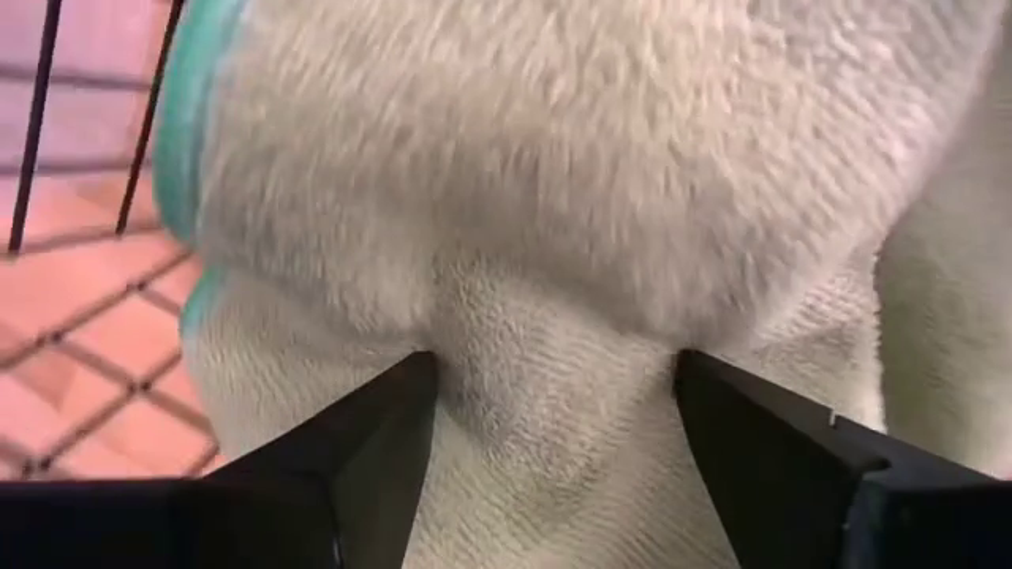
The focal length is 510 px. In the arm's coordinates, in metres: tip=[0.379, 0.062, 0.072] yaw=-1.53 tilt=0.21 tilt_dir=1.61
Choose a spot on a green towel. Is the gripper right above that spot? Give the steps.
Green towel: pixel (547, 342)
Where the gripper would land: (566, 372)
Offset right in the image: about -0.004 m
Offset up in the image: about 0.008 m
Image right, in the arm's axes = (cos(yaw), sin(yaw)) = (cos(-1.53), sin(-1.53)) = (0.041, -0.999)
Image up, in the arm's axes = (-sin(yaw), cos(yaw)) = (0.999, 0.041)
Move = offset right * image right + offset up * image up = -0.004 * (0.041, -0.999) + 0.008 * (0.999, 0.041) = (0.008, 0.004) m
New position = tip + move = (0.379, 0.062) + (0.008, 0.004) = (0.387, 0.066) m
Length of the move = sqrt(0.008^2 + 0.004^2) = 0.009 m
Lined up (within 0.02 m)? 0.009 < 0.02, so yes
